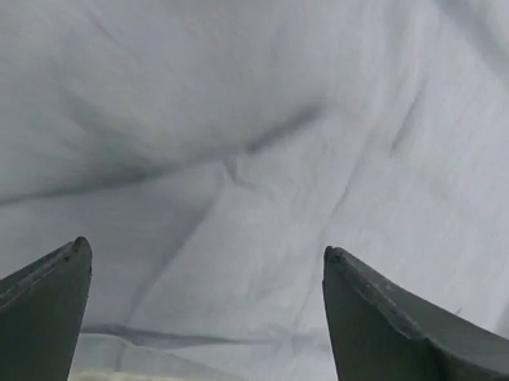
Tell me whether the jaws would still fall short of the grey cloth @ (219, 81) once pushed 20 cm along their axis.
no
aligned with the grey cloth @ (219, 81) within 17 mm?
no
